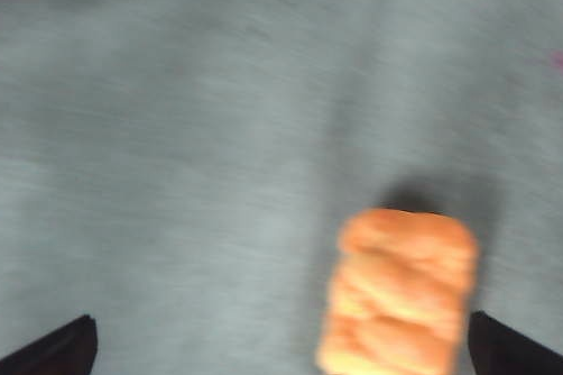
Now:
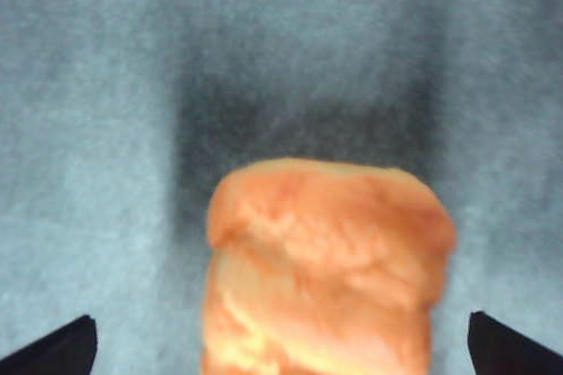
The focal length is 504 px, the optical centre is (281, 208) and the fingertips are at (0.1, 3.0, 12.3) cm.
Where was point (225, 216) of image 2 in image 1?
[352, 233]
